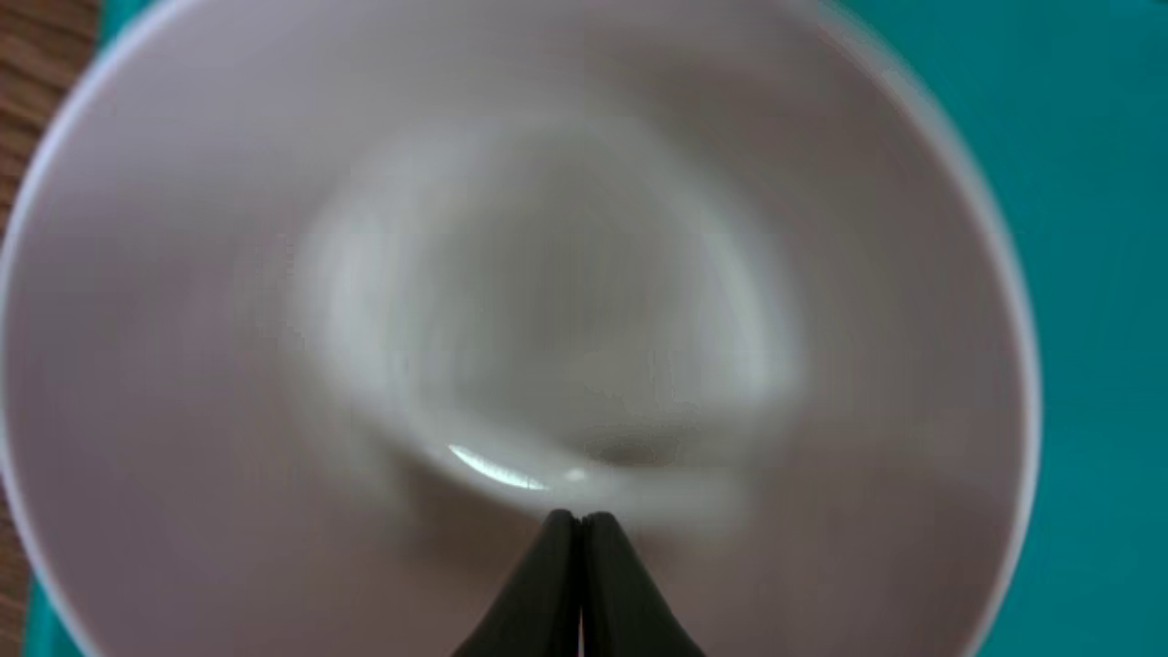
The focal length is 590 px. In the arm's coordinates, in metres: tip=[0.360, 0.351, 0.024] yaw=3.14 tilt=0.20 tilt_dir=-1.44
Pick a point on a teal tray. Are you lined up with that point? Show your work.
Teal tray: at (1044, 70)
Spot straight below the gripper: (582, 457)
Gap right in the picture ≈ 0.078 m
Gap up in the picture ≈ 0.076 m
Picture right, in the arm's axes = (cos(yaw), sin(yaw)) = (cos(3.14), sin(3.14)) = (-1.000, 0.002)
Picture up, in the arm's axes = (-sin(yaw), cos(yaw)) = (-0.002, -1.000)
Move = gap right × picture right + gap up × picture up = 0.078 × (-1.000, 0.002) + 0.076 × (-0.002, -1.000) = (-0.078, -0.076) m
New position = tip + move = (0.360, 0.351) + (-0.078, -0.076) = (0.282, 0.275) m
Length of the move = √((-0.078)² + (-0.076)²) = 0.109 m
Lined up (within 0.02 m)? 0.109 ≥ 0.02, so no
